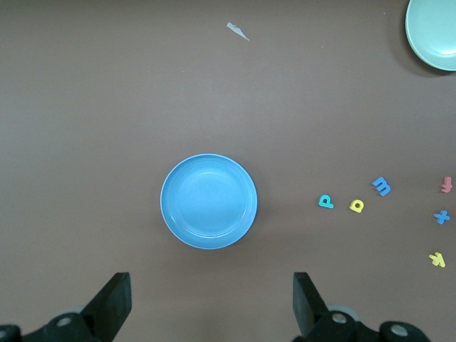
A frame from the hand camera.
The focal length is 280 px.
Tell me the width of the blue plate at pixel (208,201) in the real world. About 7.7 inches.
